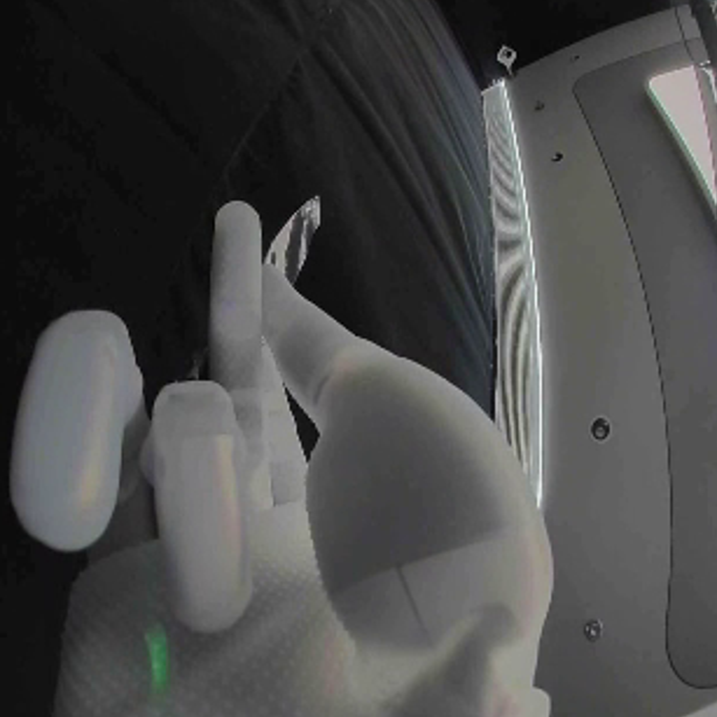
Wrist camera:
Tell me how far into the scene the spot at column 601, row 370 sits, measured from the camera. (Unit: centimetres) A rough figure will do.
About 114 centimetres
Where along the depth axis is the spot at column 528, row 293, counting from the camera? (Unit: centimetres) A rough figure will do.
About 145 centimetres
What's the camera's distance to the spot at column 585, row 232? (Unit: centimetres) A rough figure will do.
About 134 centimetres
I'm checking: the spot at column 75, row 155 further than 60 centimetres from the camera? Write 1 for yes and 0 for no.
0
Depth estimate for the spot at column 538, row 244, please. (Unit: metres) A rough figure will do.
About 1.51 metres
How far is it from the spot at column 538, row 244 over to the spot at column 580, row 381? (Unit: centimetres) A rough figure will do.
About 65 centimetres
